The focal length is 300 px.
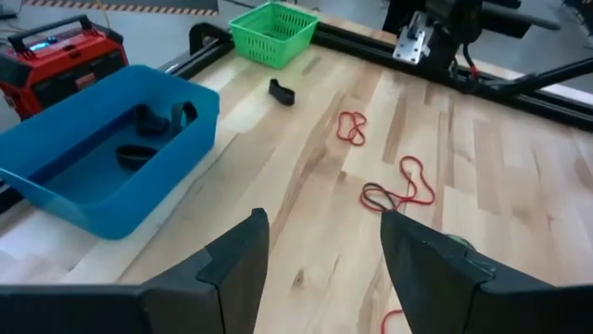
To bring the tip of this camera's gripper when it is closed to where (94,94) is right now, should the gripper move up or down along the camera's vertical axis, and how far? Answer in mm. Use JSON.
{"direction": "up", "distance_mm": 101}

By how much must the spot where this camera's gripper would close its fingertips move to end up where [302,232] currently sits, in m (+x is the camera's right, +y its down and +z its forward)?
(-0.007, 0.045, 0.201)

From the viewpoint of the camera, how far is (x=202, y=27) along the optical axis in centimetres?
52.7

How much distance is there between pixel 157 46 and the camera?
2239 millimetres

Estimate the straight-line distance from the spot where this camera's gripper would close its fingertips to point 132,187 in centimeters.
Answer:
20.8

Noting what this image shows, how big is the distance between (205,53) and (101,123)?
22.4 centimetres

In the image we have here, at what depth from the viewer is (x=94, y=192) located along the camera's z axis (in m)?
0.303

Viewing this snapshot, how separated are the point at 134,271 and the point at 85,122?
0.587ft

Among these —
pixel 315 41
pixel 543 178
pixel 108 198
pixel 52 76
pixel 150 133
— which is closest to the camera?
pixel 108 198

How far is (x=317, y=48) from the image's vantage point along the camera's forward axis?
60.5 cm

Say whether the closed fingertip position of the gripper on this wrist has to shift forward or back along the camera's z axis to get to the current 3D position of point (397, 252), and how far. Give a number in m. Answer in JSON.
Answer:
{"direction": "back", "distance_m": 0.019}

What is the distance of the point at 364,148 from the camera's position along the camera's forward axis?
1.360ft

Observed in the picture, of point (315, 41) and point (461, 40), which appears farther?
point (315, 41)

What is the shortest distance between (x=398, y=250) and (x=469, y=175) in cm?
37.7

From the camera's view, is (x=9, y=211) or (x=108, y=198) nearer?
(x=108, y=198)

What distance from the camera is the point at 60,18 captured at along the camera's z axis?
2276 mm

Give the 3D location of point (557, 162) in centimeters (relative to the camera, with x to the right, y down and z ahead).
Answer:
(39.8, -1.1, 45.8)

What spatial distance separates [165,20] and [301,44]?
8.298ft

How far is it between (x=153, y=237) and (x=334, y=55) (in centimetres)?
47.6

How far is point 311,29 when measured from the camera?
22.28 inches

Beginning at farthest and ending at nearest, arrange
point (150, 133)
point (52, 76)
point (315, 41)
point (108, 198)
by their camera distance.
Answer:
point (52, 76), point (315, 41), point (150, 133), point (108, 198)

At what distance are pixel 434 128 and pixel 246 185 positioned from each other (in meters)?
0.314

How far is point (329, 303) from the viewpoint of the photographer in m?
0.264

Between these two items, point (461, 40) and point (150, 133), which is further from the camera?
point (461, 40)

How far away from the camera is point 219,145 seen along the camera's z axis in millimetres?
379

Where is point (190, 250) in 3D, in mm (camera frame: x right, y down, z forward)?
(-101, 75, 279)

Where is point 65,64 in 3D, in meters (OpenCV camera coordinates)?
(-1.009, -0.454, 1.281)
